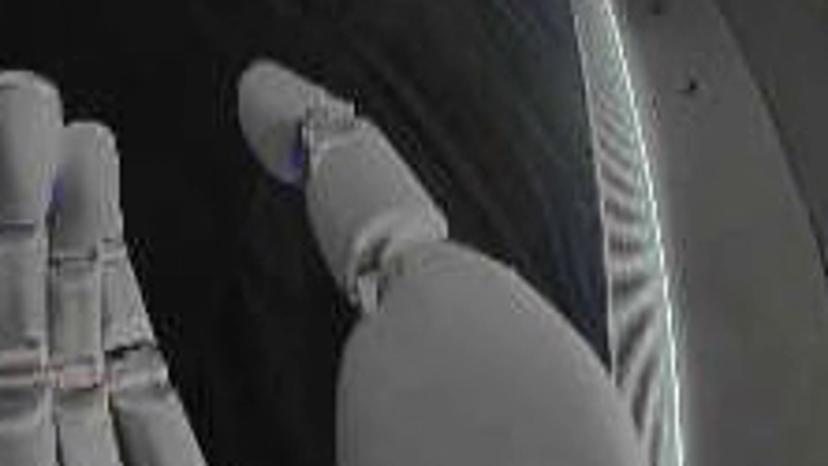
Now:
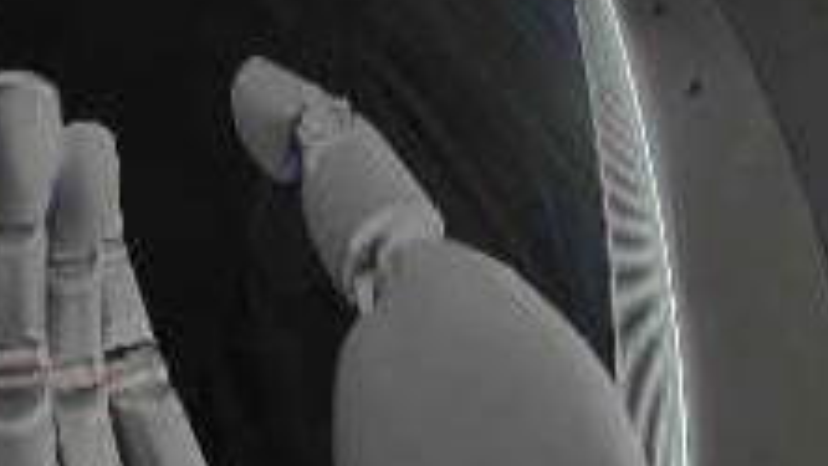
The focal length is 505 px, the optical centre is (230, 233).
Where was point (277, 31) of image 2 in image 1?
[280, 29]
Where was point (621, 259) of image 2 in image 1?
[617, 263]
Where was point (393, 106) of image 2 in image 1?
[394, 104]
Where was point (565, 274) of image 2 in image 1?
[563, 275]
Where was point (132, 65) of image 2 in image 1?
[133, 57]
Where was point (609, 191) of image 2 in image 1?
[606, 193]
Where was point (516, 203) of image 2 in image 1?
[516, 203]
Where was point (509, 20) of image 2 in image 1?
[507, 21]
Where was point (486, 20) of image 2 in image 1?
[486, 20]
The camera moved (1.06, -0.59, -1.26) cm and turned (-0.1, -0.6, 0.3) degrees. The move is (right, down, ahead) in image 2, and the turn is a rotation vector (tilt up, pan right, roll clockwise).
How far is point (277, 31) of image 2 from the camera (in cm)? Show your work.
Same point in image 1: (280, 29)
Lens distortion: too large to triangulate
Estimated depth ≈ 91.4 cm
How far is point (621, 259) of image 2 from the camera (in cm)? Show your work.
Same point in image 1: (617, 263)
Lens distortion: too large to triangulate
Estimated depth ≈ 178.5 cm
